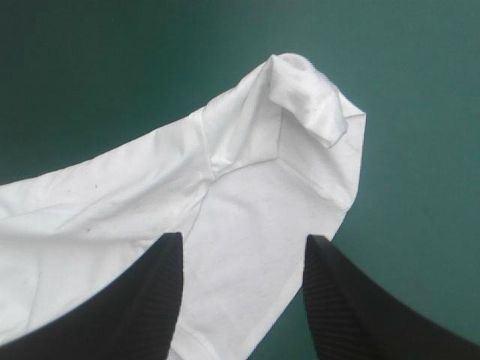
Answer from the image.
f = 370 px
Q1. Is the T-shirt near (x=252, y=174) positioned less than 100 millimetres from the arm's fingertips?
A1. No.

